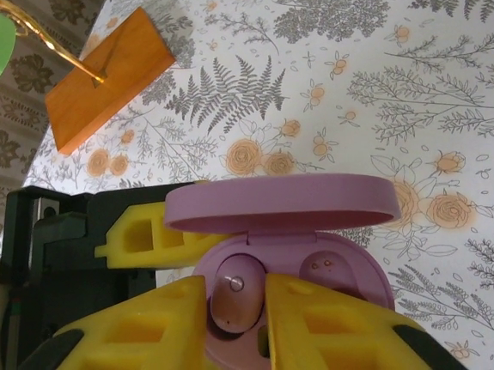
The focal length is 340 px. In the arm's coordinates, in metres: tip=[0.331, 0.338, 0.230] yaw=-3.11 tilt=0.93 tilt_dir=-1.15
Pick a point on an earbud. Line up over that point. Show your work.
Earbud: at (239, 290)
Going straight down, the gripper lands at: (238, 291)
Offset right in the picture ~ 0.000 m
Offset up in the picture ~ 0.000 m
Picture right, in the arm's axes = (cos(yaw), sin(yaw)) = (cos(-3.11), sin(-3.11)) = (-1.000, -0.032)
Picture up, in the arm's axes = (-sin(yaw), cos(yaw)) = (0.032, -1.000)
Move = offset right * picture right + offset up * picture up = 0.000 * (-1.000, -0.032) + 0.000 * (0.032, -1.000) = (0.000, 0.000) m
Goal = tip + move = (0.331, 0.338) + (0.000, 0.000) = (0.331, 0.338) m
Distance to move = sqrt(0.000**2 + 0.000**2) = 0.000 m
Lined up before the move (within 0.02 m)? 0.000 < 0.02, so yes
